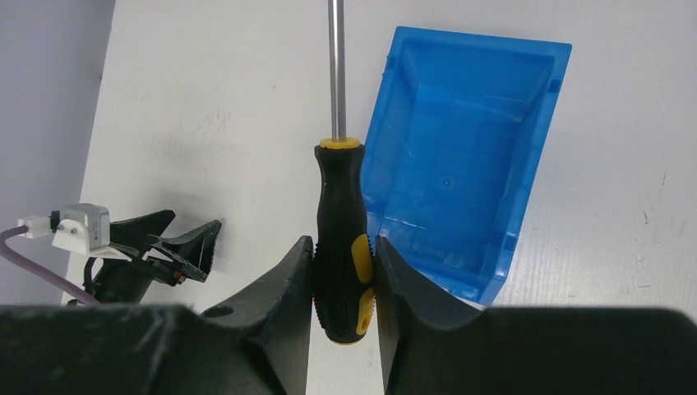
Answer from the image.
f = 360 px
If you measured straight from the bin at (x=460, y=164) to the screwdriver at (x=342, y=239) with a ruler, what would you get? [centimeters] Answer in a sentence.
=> A string stretched from the bin at (x=460, y=164) to the screwdriver at (x=342, y=239) would measure 31.9 cm.
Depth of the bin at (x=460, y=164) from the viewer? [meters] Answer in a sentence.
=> The bin at (x=460, y=164) lies at roughly 0.413 m from the camera.
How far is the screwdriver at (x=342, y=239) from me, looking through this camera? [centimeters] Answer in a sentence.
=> The screwdriver at (x=342, y=239) is at a depth of 12.8 cm.
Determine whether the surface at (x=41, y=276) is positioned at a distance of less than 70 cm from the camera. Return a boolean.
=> true
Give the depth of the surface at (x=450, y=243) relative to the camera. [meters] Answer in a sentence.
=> The estimated depth of the surface at (x=450, y=243) from the camera is 0.410 m.
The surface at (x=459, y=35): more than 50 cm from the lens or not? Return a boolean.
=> false
